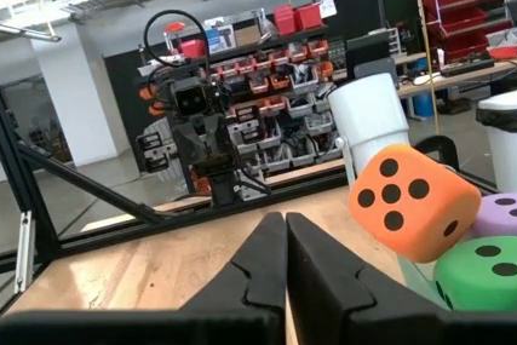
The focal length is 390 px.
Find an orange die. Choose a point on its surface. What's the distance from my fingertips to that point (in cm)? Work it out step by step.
Where the fingertips would meet: pixel (281, 227), depth ≈ 10.9 cm
Orange die: pixel (415, 202), depth ≈ 30.5 cm
Forward = object depth - fingertip depth = 30.5 - 10.9 = 19.6 cm
Right of the fingertips ≈ 12.4 cm
Down from the fingertips ≈ 1.5 cm
Straight-line distance = sqrt(forward^2 + right^2 + down^2) = sqrt(19.6^2 + 12.4^2 + 1.5^2) = 23.2 cm
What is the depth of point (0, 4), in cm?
419.9
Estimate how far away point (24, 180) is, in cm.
70.8
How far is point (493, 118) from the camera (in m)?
1.862
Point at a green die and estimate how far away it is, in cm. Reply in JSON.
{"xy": [490, 274], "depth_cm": 26.7}
